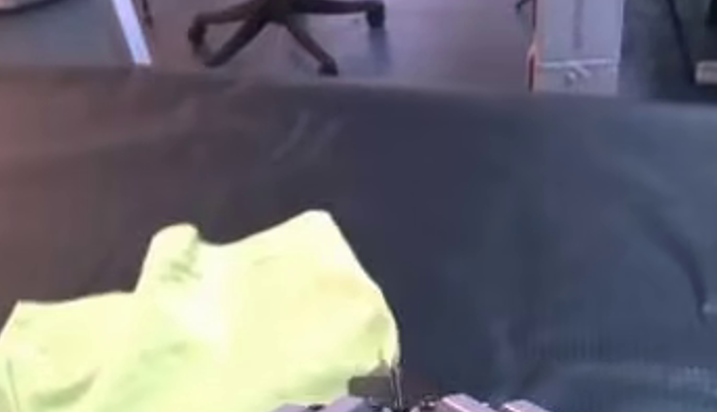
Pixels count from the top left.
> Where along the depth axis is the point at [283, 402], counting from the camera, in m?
Roughly 0.245 m.
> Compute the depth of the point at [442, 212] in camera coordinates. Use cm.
About 29.2 cm from the camera.
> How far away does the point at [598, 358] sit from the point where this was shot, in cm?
About 22.8 cm.
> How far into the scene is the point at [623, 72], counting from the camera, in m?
1.763 m from the camera.
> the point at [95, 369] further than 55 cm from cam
No.
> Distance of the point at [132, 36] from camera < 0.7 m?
No.
